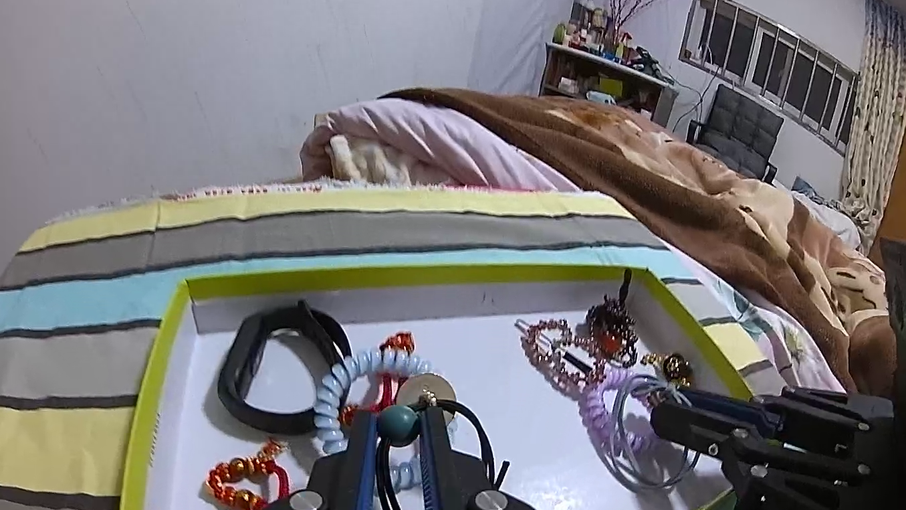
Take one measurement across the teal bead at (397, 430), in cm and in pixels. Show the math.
Actual span ≈ 1.2 cm
Edge pixels: (397, 405), (397, 446)
Span in the image = 446 − 405 = 41 px
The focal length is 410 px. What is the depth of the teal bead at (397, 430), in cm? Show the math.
Depth = focal length × actual span / span in the image = 410 × 1.2 / 41 = 12.0 cm
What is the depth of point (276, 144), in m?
1.19
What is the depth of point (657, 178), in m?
0.54
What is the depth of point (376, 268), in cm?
19.7
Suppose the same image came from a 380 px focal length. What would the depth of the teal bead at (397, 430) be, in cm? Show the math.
Depth = focal length × actual span / span in the image = 380 × 1.2 / 41 = 11.1 cm
